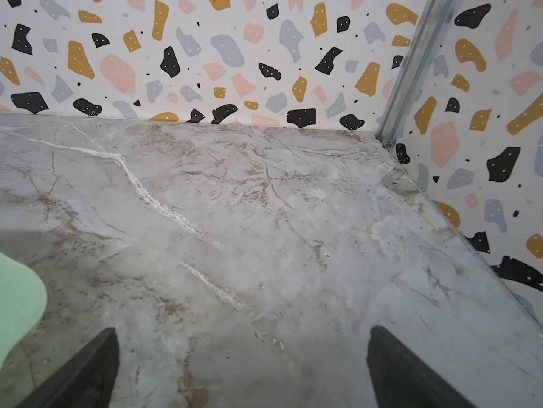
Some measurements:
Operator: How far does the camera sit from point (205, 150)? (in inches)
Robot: Somewhere near 14.5 in.
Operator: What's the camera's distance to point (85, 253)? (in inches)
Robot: It's about 8.5 in away.
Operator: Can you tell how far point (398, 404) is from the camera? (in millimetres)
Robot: It's roughly 86 mm from the lens.
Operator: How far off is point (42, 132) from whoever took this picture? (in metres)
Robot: Maybe 0.346 m.
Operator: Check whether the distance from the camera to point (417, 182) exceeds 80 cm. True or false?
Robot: false
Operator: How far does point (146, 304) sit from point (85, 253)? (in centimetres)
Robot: 8.1 cm
